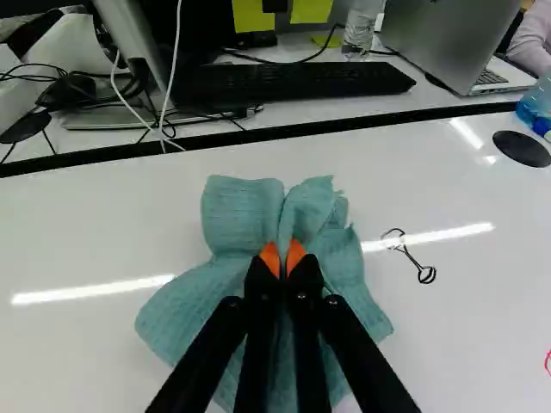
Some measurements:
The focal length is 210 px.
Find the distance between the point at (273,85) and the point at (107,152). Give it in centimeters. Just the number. 29.1
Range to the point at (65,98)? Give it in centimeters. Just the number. 33.4
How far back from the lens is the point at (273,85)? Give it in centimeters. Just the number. 36.6
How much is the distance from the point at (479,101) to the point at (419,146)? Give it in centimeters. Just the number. 21.3
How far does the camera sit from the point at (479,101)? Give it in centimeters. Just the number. 38.9
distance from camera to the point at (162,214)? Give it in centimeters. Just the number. 24.4
